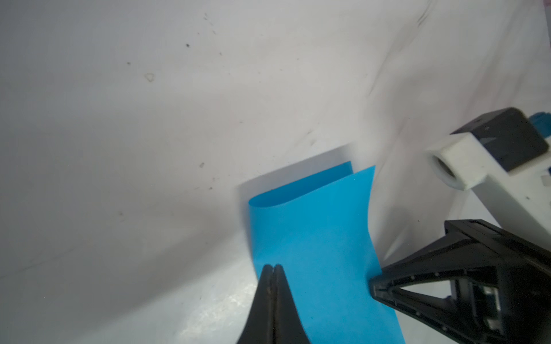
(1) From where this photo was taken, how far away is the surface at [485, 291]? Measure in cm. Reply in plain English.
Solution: Seen from the camera, the surface at [485, 291] lies at a depth of 12.3 cm.
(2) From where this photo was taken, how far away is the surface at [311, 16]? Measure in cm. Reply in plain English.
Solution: Seen from the camera, the surface at [311, 16] lies at a depth of 14.4 cm.
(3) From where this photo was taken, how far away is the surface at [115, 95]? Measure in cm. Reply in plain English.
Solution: Seen from the camera, the surface at [115, 95] lies at a depth of 9.9 cm.
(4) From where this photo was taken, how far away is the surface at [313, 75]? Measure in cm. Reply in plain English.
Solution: Seen from the camera, the surface at [313, 75] lies at a depth of 14.4 cm.
